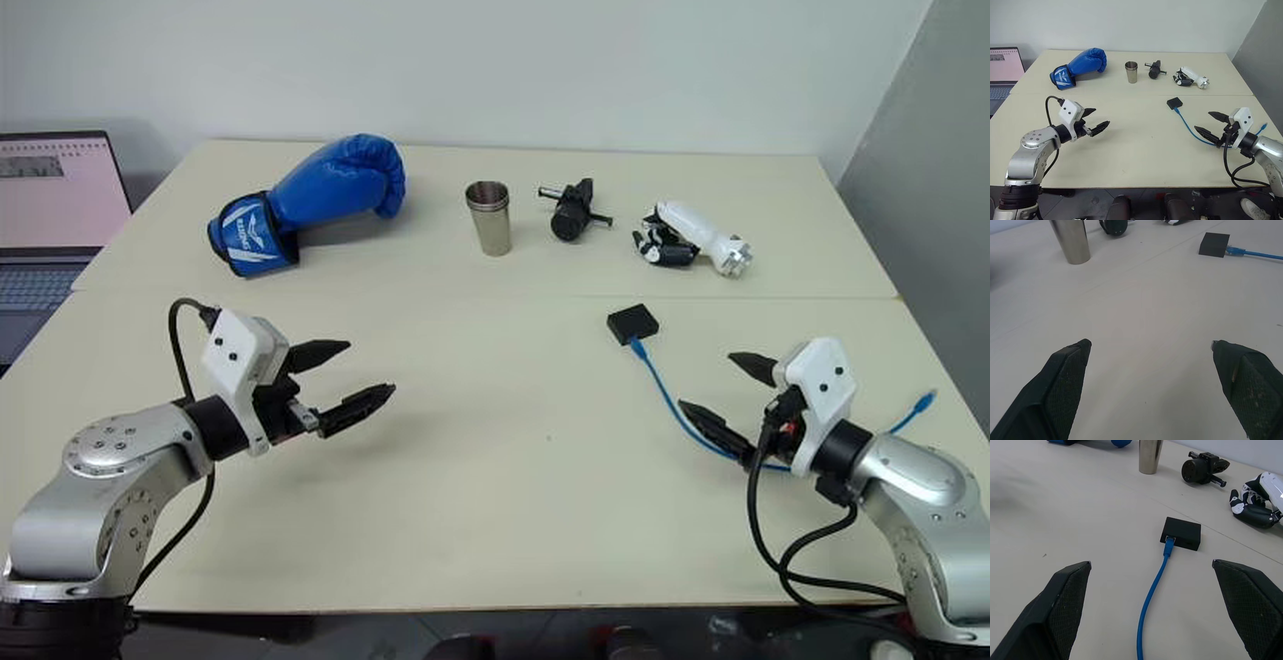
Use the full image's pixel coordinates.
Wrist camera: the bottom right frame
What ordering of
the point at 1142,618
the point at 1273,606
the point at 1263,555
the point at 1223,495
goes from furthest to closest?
1. the point at 1223,495
2. the point at 1263,555
3. the point at 1142,618
4. the point at 1273,606

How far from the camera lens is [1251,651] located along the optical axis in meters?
0.07

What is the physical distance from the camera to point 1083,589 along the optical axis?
9.0 cm

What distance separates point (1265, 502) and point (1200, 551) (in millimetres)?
216

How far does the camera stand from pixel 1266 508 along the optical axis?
1.021 ft

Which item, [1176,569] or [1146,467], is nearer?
[1176,569]

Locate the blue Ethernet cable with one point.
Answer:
[1149, 597]

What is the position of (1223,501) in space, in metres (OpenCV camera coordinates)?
(0.192, -0.104, 0.387)

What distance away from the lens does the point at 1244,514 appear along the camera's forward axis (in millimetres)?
325

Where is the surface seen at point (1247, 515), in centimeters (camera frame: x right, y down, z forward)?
(20.3, -6.1, 32.1)

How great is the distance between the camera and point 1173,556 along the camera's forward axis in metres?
0.25

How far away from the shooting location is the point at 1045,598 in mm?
64

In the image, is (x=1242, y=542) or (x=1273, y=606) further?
(x=1242, y=542)

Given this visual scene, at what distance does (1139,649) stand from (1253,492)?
34.6 cm

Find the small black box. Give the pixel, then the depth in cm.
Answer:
[1182,532], 26.8 cm

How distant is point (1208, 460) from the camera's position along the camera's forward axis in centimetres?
40.2

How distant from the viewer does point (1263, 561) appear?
0.26m

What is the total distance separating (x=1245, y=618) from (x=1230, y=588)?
0.051 ft

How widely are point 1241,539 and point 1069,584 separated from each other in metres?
0.30
